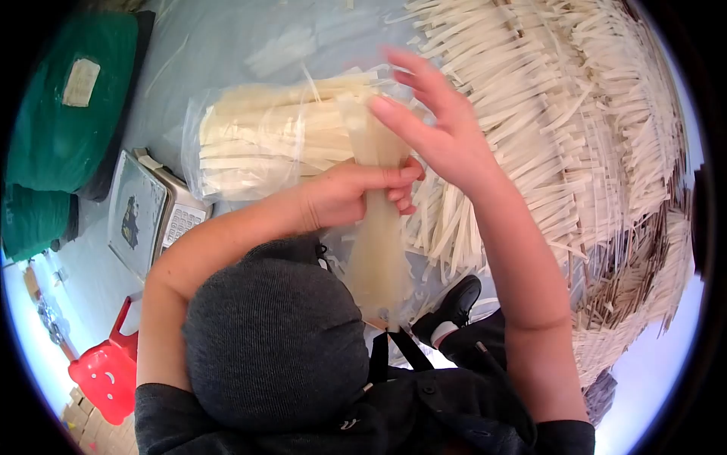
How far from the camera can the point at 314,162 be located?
35.9 centimetres

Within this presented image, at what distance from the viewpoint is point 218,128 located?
339 millimetres

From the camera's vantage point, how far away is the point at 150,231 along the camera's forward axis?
41.8 centimetres

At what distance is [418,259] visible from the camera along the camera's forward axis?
1.914ft

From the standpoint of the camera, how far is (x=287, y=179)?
37.2cm

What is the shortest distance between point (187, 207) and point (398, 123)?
0.537 metres

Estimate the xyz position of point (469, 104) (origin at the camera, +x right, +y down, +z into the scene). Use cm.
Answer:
(9.2, -9.7, 15.5)

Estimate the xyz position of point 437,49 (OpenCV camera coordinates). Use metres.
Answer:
(0.211, -0.449, 0.450)

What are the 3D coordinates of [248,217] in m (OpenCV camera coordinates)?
(-0.112, -0.006, 0.225)

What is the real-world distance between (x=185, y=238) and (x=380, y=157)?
0.224 m

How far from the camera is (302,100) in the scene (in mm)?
347

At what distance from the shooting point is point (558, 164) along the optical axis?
0.443m

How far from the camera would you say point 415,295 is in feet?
2.046

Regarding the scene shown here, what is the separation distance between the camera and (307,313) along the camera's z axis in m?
0.145
